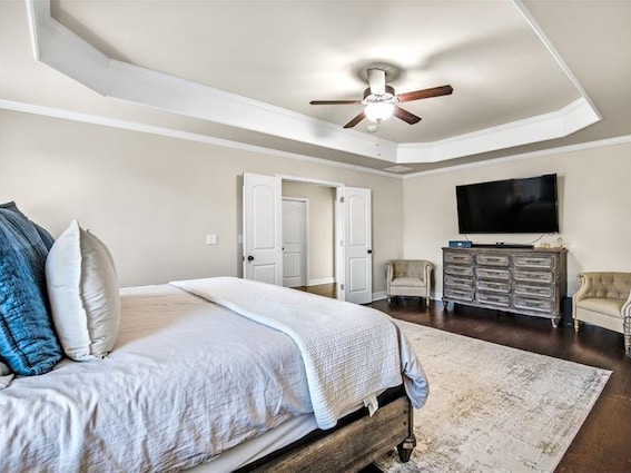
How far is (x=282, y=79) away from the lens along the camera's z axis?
3041mm

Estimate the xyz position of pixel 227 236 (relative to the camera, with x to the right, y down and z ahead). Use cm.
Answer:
(-111, 0, 418)

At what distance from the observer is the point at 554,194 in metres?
4.50

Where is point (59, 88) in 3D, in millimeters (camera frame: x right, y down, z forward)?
(-2110, -1220, 2729)

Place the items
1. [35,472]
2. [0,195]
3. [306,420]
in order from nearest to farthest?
[35,472], [306,420], [0,195]

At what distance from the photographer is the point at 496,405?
2341mm

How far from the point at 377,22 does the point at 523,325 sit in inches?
161

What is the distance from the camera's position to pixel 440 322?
178 inches

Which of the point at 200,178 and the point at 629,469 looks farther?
the point at 200,178

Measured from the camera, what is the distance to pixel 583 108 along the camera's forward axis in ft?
11.7

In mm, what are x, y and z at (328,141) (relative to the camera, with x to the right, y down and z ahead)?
(177, -1248, 4336)

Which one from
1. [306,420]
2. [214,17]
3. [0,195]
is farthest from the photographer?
[0,195]

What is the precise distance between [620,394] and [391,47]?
3166mm

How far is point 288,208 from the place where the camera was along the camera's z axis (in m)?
7.49

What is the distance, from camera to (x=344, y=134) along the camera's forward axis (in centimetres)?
449

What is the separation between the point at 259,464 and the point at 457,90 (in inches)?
138

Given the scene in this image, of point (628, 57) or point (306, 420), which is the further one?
point (628, 57)

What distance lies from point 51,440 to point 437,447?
1.88 meters

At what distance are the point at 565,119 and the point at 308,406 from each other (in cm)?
440

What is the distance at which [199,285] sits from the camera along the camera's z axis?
2622 millimetres

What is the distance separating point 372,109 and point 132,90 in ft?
6.90

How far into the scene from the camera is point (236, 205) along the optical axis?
425cm
